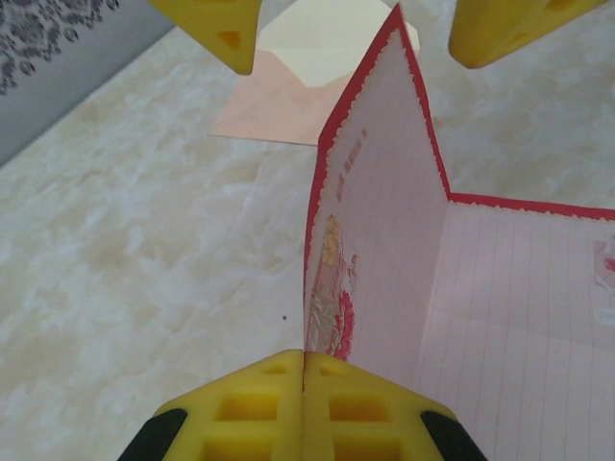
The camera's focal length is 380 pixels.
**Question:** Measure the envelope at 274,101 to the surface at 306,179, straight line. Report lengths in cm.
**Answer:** 9.6 cm.

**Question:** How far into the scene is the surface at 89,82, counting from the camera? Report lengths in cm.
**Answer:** 45.4 cm.

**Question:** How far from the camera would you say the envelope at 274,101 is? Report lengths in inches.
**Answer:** 13.1 in.

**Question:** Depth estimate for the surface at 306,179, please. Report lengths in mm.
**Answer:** 282 mm.

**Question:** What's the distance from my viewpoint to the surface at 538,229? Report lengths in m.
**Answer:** 0.217 m.

